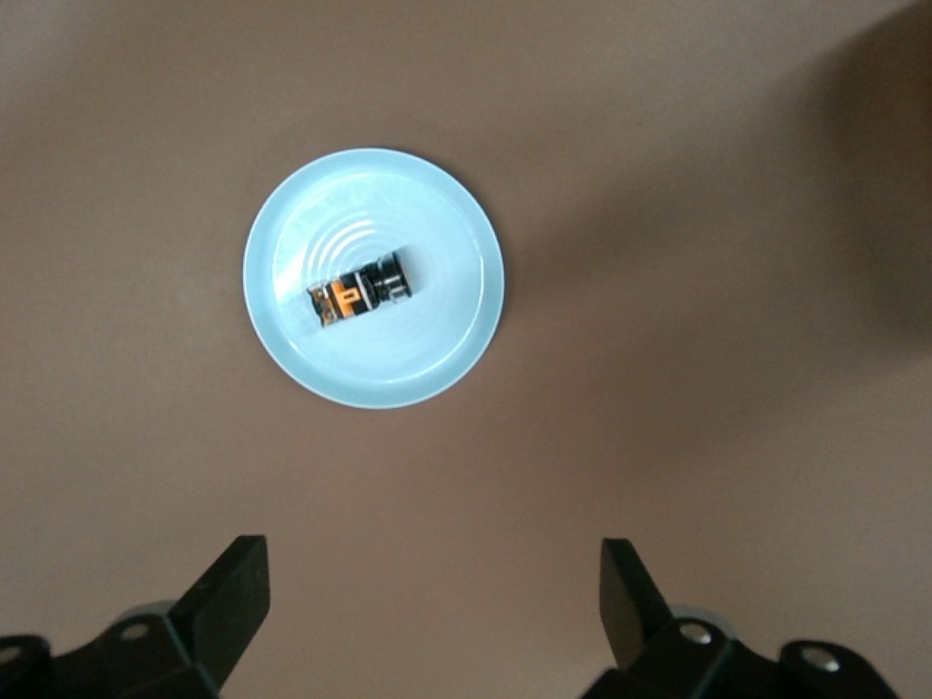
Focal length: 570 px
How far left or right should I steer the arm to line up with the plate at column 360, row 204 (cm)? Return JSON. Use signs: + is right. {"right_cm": -6.8}
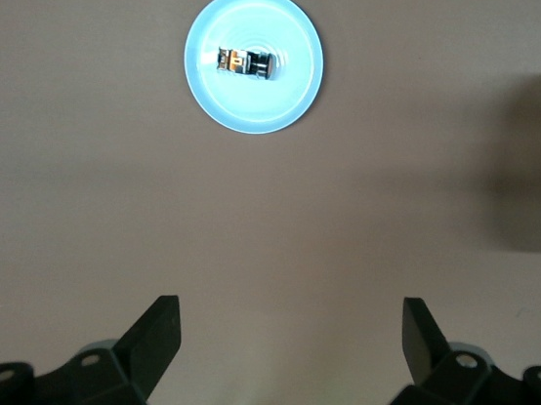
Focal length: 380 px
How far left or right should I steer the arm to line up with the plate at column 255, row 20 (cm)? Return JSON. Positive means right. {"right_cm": -6.9}
